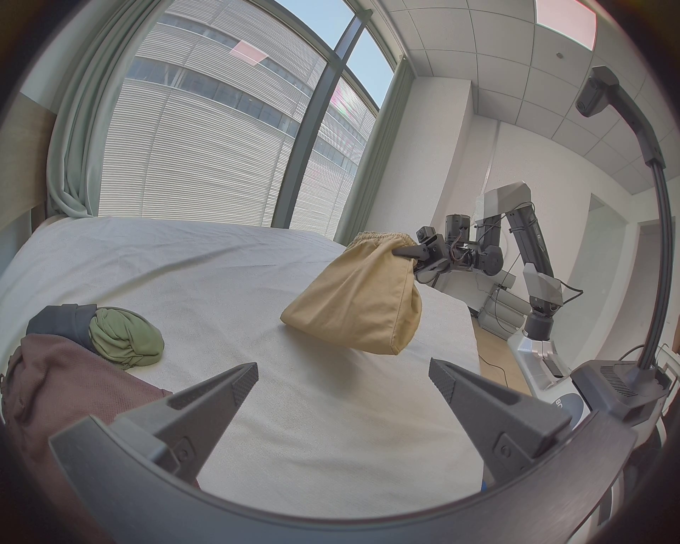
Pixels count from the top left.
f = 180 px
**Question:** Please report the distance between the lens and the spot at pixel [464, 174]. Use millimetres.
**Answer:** The spot at pixel [464, 174] sits about 2137 millimetres away.

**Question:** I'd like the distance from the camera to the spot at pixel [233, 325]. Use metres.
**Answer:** Close to 0.317 metres.

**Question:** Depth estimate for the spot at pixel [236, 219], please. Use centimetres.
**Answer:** I'd estimate 124.9 centimetres.

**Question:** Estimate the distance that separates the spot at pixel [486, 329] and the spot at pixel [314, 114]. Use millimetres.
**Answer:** Straight line: 2994 millimetres.

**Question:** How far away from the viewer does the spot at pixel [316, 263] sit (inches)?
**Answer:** The depth is 33.0 inches.

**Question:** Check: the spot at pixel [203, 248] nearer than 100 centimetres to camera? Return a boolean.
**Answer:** True

